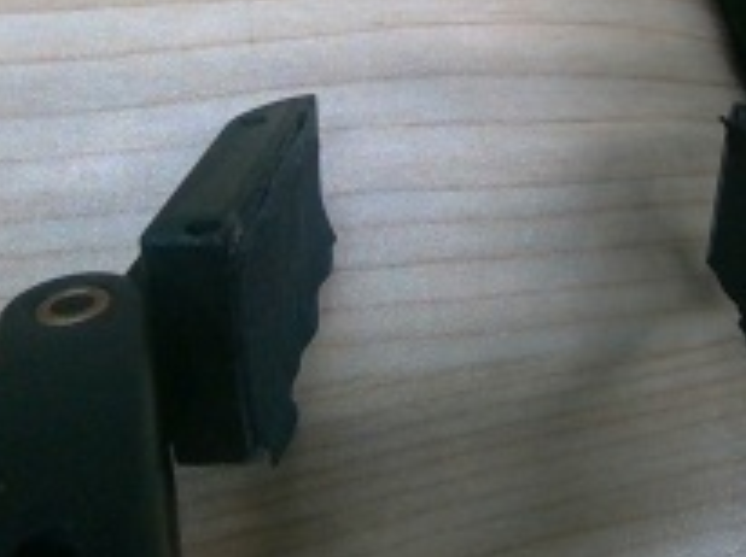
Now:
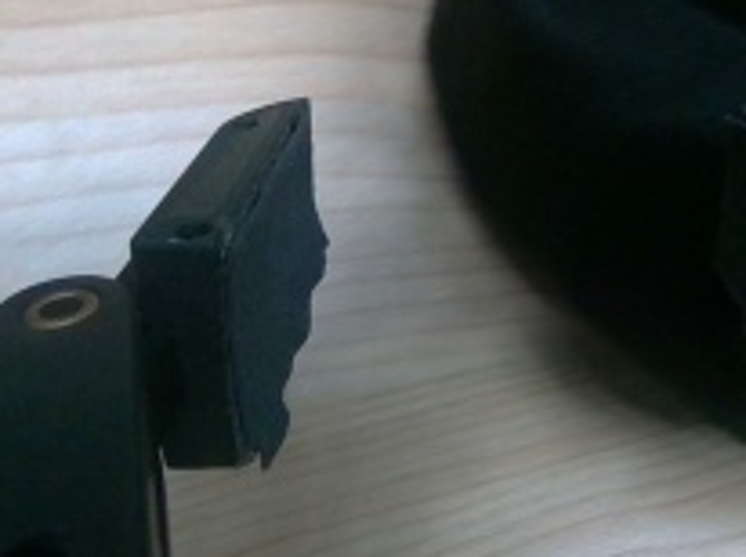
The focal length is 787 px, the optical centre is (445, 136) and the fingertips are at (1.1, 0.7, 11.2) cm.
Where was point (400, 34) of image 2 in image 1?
out of view
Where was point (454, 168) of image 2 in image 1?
[730, 76]
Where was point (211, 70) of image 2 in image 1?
out of view
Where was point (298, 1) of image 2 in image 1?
out of view
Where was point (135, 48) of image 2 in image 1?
out of view
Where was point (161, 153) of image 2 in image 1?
[369, 43]
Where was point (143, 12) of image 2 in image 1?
out of view
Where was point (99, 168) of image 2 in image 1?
[299, 57]
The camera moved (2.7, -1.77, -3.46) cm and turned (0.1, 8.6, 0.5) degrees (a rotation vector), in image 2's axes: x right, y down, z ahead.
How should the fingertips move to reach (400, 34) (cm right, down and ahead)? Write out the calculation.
Match in image 1: out of view, so can't triangulate
Depth by eye ≈ 18.3 cm
Right of the camera = (x - centre x) * depth / focal length = (400 - 445) * 18.3 / 787 = -1.0 cm
Down from the camera = (y - centre y) * depth / focal length = (34 - 136) * 18.3 / 787 = -2.4 cm
From the fingertips = (right, down, depth) - fingertips = (-1.0, -2.4, 18.3) - (1.1, 0.7, 11.2) = (-2.1, -3.1, 7.1) cm
Between the fingers? no
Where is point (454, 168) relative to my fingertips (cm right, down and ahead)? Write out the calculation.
Match in image 1: (730, 76)
Lens distortion: small
With the camera's turn undone = (730, 76) rotated by (-0.1, -8.6, -0.5) degrees = (602, 78)
Parallax in x = 602 - 454 = 148 px
Pixels from centre = 602 - 445 = 157 px
Depth = (focal length * move right - pixels from centre * move ahead) / parallax = (787 * 2.7 - 157 * (-3.46)) / 148 = (2124.9 - (-543.22)) / 148 = 2668.12 / 148 = 18.0 cm
Right of the camera = (x - centre x) * depth / focal length = (454 - 445) * 18.0 / 787 = 0.2 cm
Down from the camera = (y - centre y) * depth / focal length = (168 - 136) * 18.0 / 787 = 0.7 cm
From the fingertips = (right, down, depth) - fingertips = (0.2, 0.7, 18.0) - (1.1, 0.7, 11.2) = (-0.9, 0.0, 6.8) cm
Between the fingers? no
